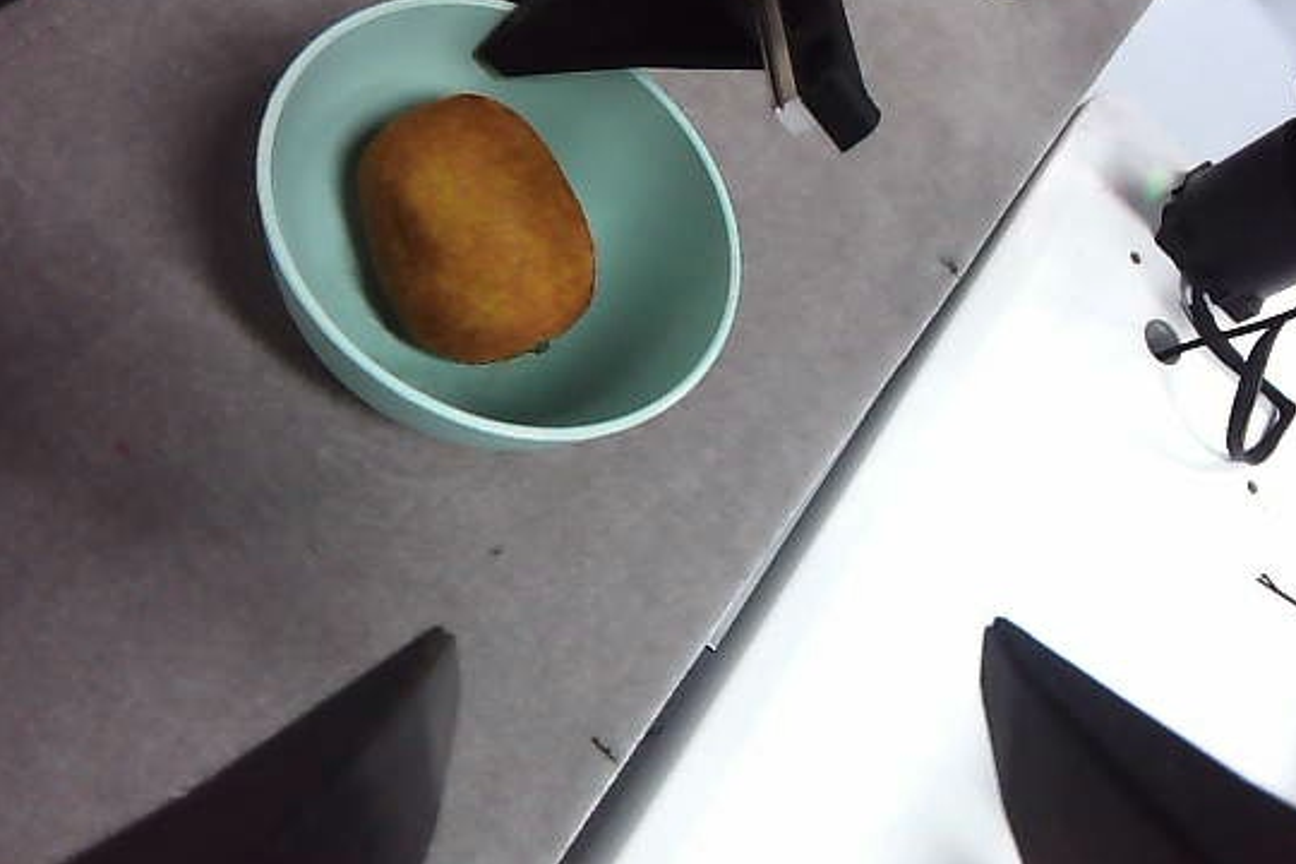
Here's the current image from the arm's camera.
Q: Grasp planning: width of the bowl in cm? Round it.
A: Close to 12 centimeters.
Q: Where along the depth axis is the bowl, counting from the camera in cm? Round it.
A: I'd estimate 31 centimeters.
